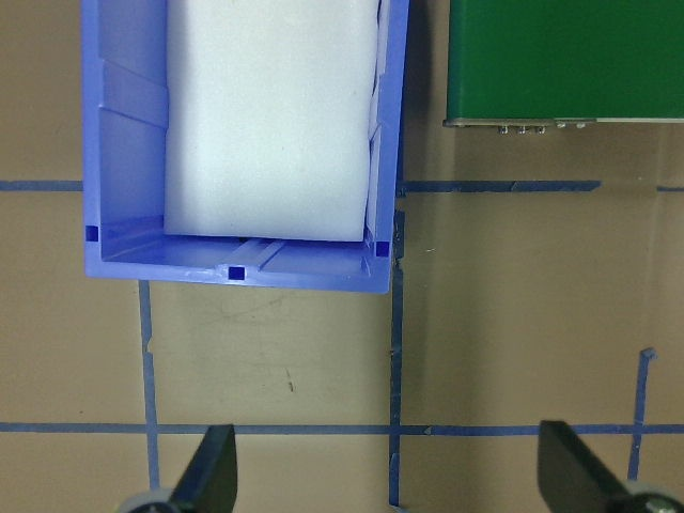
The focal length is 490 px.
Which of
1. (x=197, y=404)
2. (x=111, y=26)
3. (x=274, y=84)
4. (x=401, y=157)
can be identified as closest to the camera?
(x=111, y=26)

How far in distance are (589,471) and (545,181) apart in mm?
379

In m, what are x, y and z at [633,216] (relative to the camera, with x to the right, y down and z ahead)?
(0.264, -0.037, 0.455)

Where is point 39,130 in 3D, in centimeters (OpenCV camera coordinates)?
(-28.1, -11.6, 45.2)

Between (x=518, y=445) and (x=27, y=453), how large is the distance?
0.498 meters

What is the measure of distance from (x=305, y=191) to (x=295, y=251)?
54 millimetres

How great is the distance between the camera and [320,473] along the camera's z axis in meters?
0.501

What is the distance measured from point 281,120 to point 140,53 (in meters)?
0.115

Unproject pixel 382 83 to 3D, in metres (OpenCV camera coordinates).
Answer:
(0.022, -0.108, 0.309)

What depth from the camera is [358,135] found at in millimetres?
414

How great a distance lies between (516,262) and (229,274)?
27.4 cm

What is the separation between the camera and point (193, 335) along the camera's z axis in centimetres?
48.0

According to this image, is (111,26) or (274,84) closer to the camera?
(111,26)

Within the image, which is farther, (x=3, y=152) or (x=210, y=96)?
(x=3, y=152)

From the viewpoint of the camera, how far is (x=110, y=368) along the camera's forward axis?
1.597 feet

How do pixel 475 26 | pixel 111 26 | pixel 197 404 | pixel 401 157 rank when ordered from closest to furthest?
1. pixel 111 26
2. pixel 475 26
3. pixel 401 157
4. pixel 197 404

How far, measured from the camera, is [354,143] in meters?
0.415

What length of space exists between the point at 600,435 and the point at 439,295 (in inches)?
8.49

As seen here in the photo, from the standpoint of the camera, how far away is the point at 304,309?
47.4cm

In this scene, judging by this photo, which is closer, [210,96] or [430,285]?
[210,96]

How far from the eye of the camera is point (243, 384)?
19.17 inches

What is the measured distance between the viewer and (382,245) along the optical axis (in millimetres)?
324

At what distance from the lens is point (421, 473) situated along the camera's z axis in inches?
19.63
